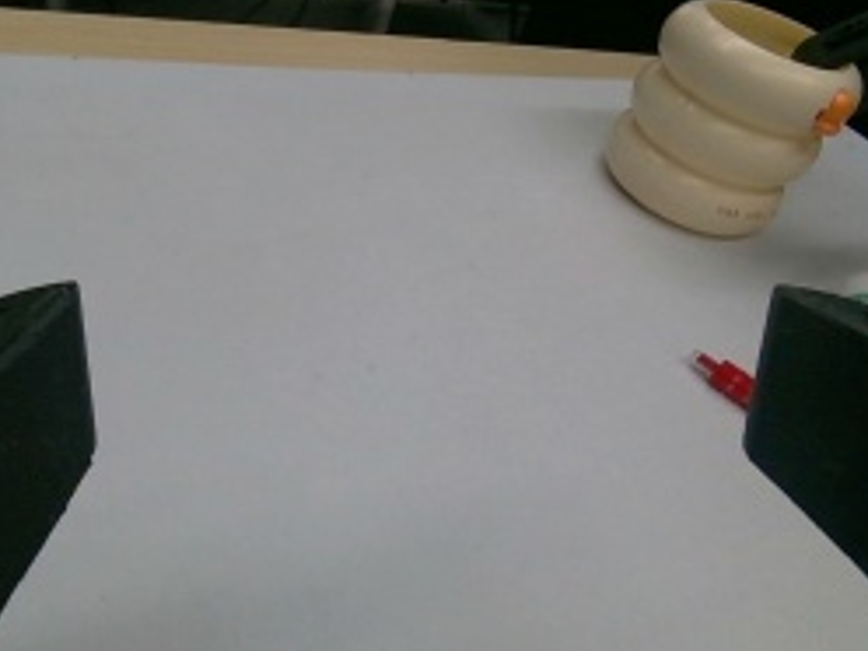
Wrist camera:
The physical width of the pen holder comes out to 10 centimetres.
The pen holder appears at a camera distance of 38 centimetres.
Relative to the camera, the red pen sits at a depth of 32 centimetres.
